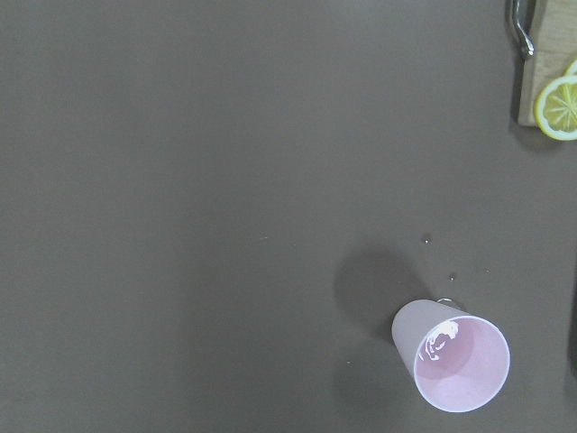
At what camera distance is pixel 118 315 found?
0.375m

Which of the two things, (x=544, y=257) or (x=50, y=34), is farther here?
(x=544, y=257)

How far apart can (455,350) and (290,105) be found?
0.266 metres

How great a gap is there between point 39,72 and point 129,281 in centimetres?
19.3

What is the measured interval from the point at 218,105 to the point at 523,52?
0.923 ft

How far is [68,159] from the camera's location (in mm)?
360

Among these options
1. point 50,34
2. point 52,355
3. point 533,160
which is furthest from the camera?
point 533,160

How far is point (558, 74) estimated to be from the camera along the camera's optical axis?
1.224ft

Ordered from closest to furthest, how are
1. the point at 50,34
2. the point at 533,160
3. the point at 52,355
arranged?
the point at 50,34 < the point at 52,355 < the point at 533,160

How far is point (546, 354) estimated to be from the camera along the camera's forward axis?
1.362 ft

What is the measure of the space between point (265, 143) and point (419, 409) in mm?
295

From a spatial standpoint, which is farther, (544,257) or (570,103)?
(544,257)

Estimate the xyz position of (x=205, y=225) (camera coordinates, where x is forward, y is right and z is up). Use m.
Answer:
(0.375, -0.075, -0.005)

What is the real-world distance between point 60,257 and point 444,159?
35.5 centimetres

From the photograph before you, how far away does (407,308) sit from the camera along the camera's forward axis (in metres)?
0.388

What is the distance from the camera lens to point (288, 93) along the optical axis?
0.372 m

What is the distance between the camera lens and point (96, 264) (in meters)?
0.370

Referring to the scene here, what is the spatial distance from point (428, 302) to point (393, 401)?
10.5 centimetres

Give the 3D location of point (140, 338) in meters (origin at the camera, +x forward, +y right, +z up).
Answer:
(0.379, -0.134, -0.108)

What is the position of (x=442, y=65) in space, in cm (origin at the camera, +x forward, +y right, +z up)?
(38.2, 14.0, 14.0)

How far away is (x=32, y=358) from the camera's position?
1.219 ft

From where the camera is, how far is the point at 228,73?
1.199 feet

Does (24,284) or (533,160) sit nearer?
(24,284)
